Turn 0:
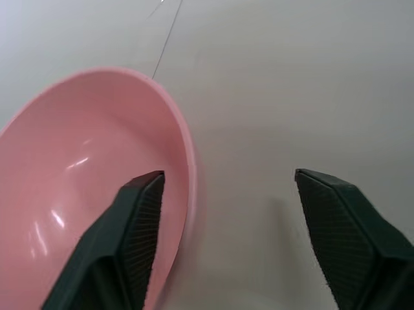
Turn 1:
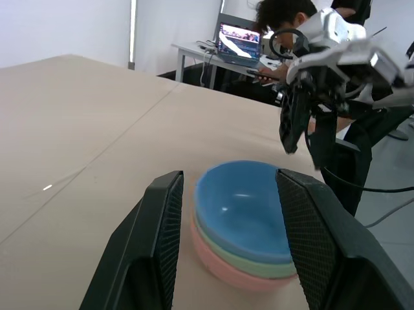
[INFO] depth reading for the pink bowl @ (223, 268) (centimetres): 23
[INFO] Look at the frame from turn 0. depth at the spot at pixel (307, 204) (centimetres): 9
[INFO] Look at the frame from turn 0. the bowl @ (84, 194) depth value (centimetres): 17
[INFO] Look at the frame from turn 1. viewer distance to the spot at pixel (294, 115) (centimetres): 30
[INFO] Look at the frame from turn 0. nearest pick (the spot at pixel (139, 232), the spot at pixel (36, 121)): spot at pixel (139, 232)
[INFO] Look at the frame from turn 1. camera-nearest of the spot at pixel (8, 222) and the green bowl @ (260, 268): green bowl @ (260, 268)
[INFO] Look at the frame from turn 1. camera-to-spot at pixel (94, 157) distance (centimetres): 41
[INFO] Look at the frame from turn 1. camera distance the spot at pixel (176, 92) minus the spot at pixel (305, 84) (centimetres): 47
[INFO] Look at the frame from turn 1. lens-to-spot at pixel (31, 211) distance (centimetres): 30
